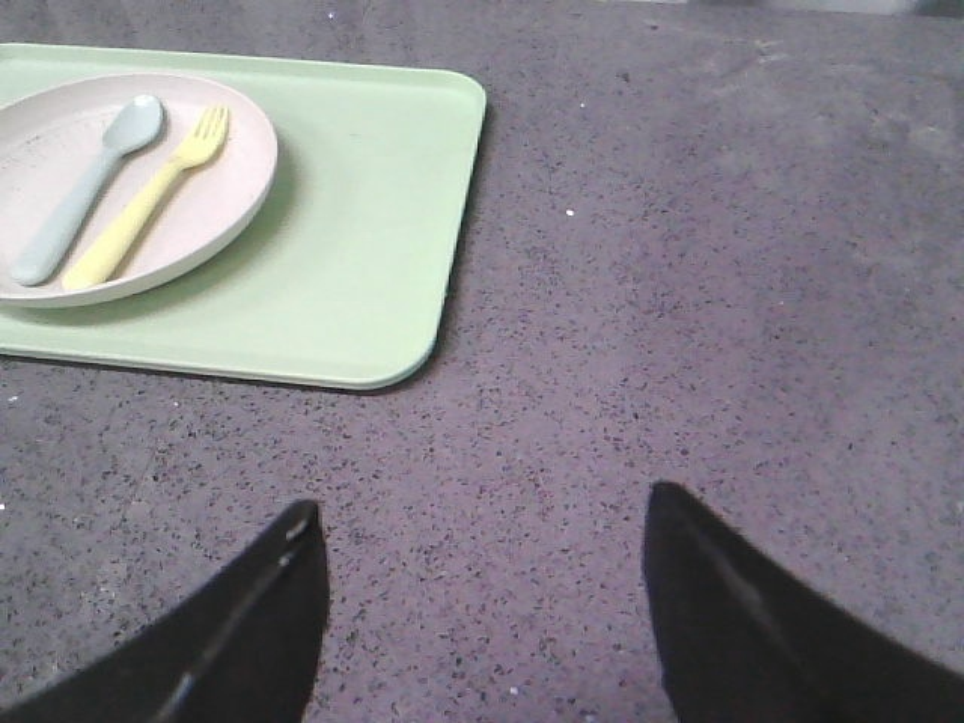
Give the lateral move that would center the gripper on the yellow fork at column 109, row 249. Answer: 206 mm left.
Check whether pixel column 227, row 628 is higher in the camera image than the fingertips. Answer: No.
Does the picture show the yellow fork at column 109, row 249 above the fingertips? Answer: Yes.
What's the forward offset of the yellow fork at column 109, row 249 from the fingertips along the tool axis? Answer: About 301 mm.
